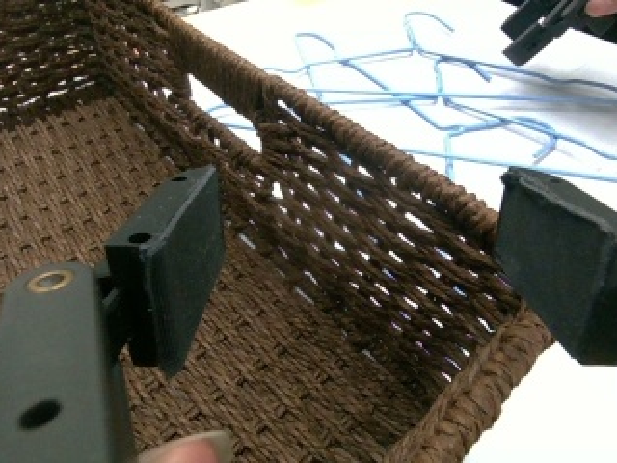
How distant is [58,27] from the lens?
1.064ft

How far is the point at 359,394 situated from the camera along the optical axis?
207 millimetres

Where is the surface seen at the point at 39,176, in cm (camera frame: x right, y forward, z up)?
(-18.4, 29.6, 3.8)

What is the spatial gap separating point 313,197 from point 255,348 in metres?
0.086

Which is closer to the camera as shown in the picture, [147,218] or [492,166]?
[147,218]

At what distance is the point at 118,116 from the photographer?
34.3 centimetres

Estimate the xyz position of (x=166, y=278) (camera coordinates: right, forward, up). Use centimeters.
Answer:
(-2.7, 8.0, -0.9)

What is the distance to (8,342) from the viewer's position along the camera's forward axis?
2.46 inches

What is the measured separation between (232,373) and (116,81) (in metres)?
0.258

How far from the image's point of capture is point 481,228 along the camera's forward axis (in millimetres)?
139

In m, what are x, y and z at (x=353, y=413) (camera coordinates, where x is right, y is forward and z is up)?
(0.022, 0.201, -0.088)

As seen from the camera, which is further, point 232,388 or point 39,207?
point 39,207

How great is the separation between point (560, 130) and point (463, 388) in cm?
35.6

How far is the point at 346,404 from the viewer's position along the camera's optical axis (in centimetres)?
20.4

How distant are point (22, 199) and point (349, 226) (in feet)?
0.738

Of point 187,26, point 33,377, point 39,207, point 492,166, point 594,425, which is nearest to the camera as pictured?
point 33,377

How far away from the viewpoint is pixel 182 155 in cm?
29.8

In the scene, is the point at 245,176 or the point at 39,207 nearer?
the point at 245,176

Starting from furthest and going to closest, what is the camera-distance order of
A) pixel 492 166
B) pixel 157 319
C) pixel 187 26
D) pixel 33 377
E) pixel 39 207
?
pixel 492 166 > pixel 39 207 > pixel 187 26 > pixel 157 319 > pixel 33 377

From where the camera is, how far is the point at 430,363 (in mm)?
191

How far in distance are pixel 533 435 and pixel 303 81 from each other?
1.103ft

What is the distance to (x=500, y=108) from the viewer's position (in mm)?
388

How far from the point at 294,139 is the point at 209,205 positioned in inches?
4.01
